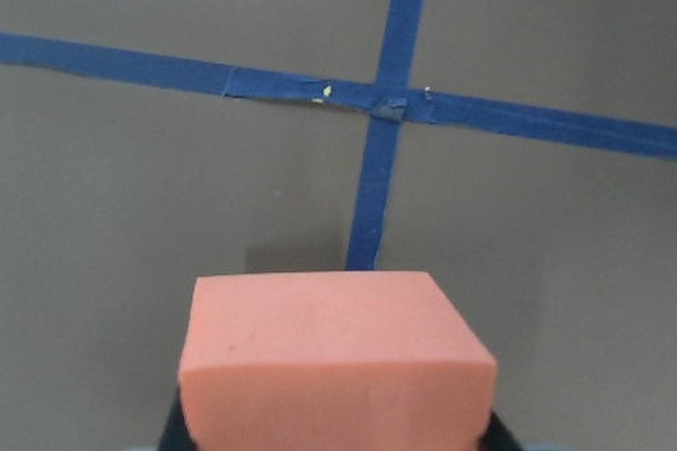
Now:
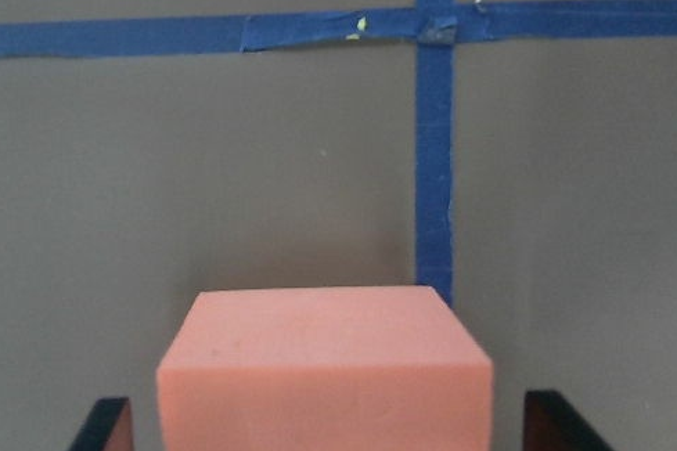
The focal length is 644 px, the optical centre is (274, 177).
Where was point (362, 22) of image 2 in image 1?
[327, 90]
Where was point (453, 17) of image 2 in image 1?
[404, 99]
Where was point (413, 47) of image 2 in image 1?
[367, 118]
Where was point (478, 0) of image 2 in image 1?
[427, 89]
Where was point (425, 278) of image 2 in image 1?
hidden
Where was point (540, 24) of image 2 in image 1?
[476, 117]
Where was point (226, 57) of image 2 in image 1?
[209, 98]
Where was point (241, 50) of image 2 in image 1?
[223, 94]
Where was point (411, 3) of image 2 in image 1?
[372, 81]
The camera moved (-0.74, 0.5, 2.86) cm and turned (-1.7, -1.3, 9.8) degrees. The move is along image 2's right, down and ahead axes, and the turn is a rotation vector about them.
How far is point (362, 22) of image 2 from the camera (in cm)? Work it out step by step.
Match in image 1: (327, 90)
Lens distortion: small
With the camera's turn undone = (327, 90) rotated by (1.7, 1.3, -9.8) degrees = (325, 61)
Disparity in y = 61 − 22 = 39 px
Pixels from centre = 61 − 177 = -116 px
Depth = (focal length × move down − pixels from centre × move ahead) / disparity = (644 × 0.5 − (-116) × 2.86) / 39 = (322 − (-331.76)) / 39 = 653.76 / 39 = 16.8 cm
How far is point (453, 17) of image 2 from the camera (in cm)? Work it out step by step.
Match in image 1: (404, 99)
Lens distortion: small
With the camera's turn undone = (404, 99) rotated by (1.7, 1.3, -9.8) degrees = (403, 57)
Disparity in x = 403 − 453 = -50 px
Pixels from centre = 403 − 274 = 129 px
Depth = (focal length × move right − pixels from centre × move ahead) / disparity = (644 × (-0.74) − 129 × 2.86) / (-50) = (-476.56 − 368.94) / (-50) = -845.5 / (-50) = 16.9 cm
